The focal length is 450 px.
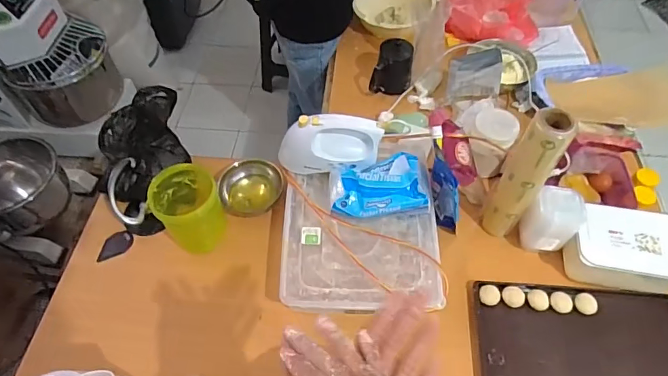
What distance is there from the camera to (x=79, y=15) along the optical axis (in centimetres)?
168.6

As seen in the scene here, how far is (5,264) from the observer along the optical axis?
1407mm

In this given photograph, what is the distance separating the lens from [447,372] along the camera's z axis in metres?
0.774

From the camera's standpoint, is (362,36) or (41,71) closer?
(362,36)

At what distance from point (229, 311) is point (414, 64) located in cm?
74.9

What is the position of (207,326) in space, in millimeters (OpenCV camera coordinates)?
(-226, 246, 795)

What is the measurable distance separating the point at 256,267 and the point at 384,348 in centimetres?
52.7

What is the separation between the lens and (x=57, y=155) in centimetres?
152.4

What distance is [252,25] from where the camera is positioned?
7.693 feet

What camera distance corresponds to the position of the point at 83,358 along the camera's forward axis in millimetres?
741

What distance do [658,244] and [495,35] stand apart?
27.00 inches

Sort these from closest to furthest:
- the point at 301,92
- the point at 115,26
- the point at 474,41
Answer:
the point at 474,41 → the point at 301,92 → the point at 115,26

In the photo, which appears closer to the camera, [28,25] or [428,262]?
[428,262]

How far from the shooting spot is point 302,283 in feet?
2.562

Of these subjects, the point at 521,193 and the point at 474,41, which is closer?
the point at 521,193

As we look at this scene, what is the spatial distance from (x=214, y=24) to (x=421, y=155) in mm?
1711

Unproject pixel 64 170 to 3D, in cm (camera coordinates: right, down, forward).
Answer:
(-93.8, -6.0, 154.9)

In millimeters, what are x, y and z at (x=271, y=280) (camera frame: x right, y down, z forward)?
(-118, 176, 846)

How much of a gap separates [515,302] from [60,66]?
5.171 ft

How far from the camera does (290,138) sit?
2.853ft

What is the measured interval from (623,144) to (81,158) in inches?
67.05

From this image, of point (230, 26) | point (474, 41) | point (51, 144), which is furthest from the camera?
point (230, 26)

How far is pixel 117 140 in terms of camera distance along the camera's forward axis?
85.8cm
